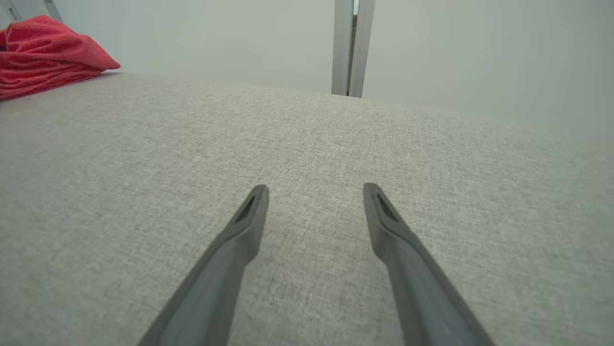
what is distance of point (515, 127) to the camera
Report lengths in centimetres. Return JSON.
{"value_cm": 20}
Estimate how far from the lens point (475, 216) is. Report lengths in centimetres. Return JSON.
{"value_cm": 12}
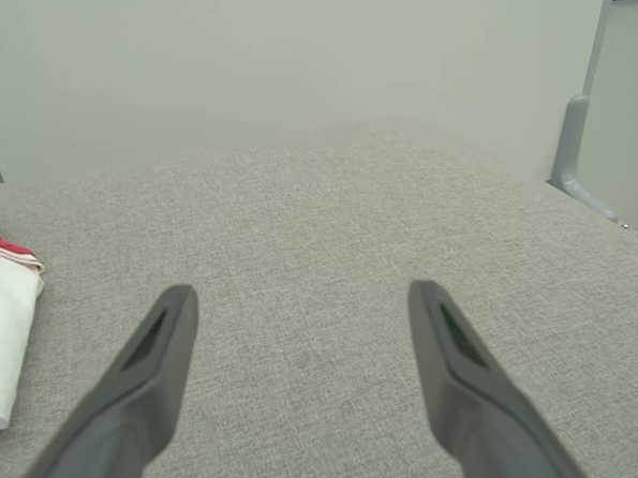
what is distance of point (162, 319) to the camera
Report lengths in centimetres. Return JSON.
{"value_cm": 10}
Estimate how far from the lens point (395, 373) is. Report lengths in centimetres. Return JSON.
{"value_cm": 25}
